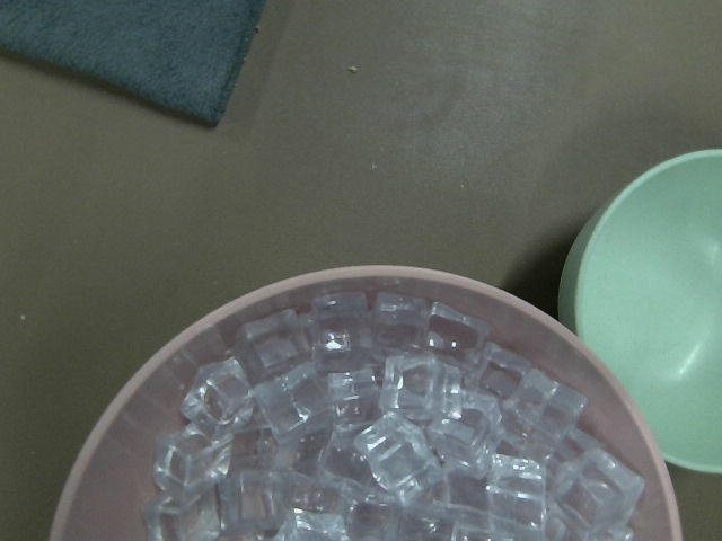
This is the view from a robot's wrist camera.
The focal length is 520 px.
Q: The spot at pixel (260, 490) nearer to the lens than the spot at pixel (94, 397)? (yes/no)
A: yes
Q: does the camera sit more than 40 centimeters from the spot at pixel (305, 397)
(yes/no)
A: no
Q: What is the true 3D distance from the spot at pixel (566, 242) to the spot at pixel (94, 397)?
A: around 24.7 centimeters
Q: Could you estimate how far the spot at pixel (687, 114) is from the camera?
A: around 28.0 centimeters
